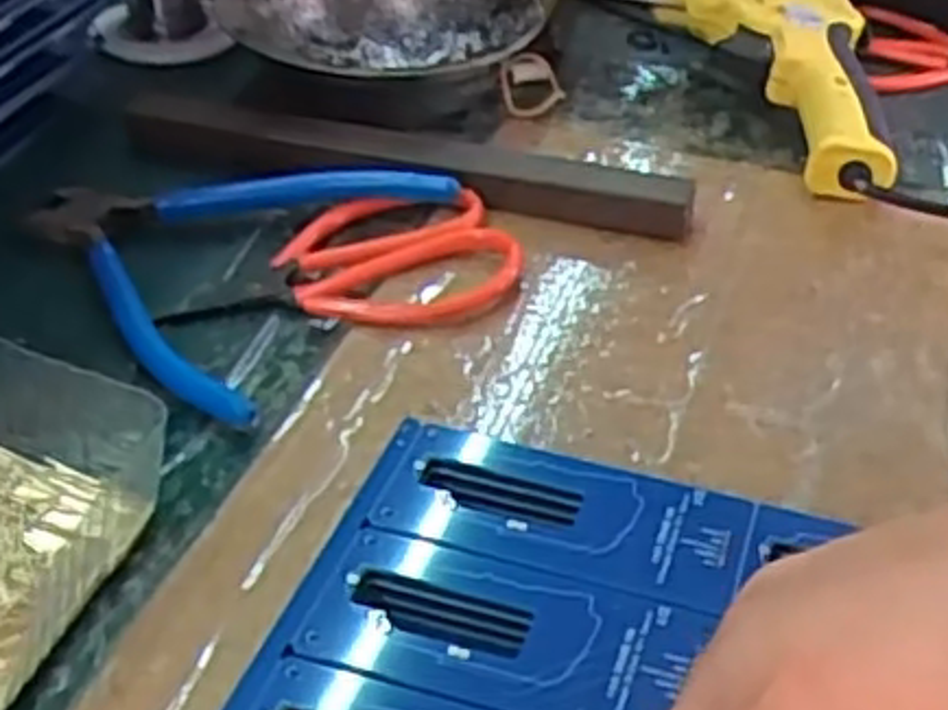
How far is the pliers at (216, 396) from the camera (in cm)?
41.1
